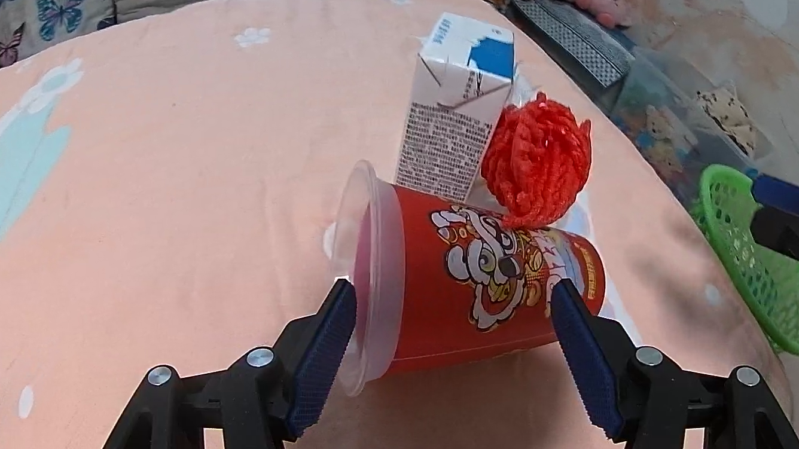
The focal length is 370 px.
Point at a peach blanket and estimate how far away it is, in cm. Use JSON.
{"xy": [161, 169], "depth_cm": 19.0}
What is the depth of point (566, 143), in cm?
17.6
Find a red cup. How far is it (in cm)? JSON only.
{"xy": [450, 287], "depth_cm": 11.6}
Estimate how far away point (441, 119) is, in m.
0.16
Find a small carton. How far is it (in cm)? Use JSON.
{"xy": [467, 61], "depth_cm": 14.5}
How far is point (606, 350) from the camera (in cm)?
7.8
